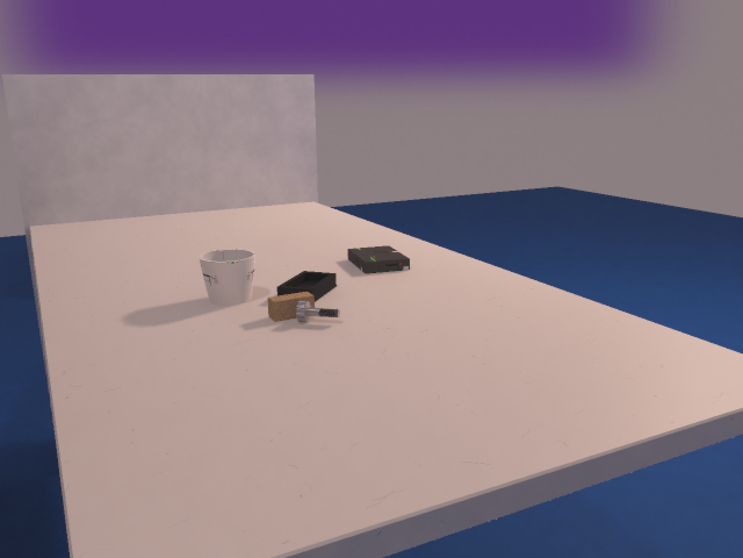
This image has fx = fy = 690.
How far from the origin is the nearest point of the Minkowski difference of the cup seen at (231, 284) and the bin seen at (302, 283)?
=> 38 mm.
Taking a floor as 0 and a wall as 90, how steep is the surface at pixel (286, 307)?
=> 90°.
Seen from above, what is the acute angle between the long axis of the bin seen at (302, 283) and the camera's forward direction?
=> 19°.
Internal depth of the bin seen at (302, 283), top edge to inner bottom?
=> 14 mm.
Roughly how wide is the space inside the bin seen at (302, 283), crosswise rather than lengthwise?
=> 42 mm.
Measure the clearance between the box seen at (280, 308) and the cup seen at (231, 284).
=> 74 mm.
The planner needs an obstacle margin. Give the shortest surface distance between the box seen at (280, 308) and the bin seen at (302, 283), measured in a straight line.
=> 31 mm.
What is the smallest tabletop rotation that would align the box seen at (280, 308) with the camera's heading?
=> 62°.
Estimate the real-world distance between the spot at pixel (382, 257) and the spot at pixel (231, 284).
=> 302 mm.
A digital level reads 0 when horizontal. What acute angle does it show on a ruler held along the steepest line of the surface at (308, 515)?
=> 0°.
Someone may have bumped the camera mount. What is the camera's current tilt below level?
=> 15°.
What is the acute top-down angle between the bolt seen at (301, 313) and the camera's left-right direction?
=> 12°.
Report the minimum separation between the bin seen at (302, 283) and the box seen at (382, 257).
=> 87 mm.
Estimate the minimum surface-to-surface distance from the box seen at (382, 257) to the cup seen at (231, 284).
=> 208 mm.
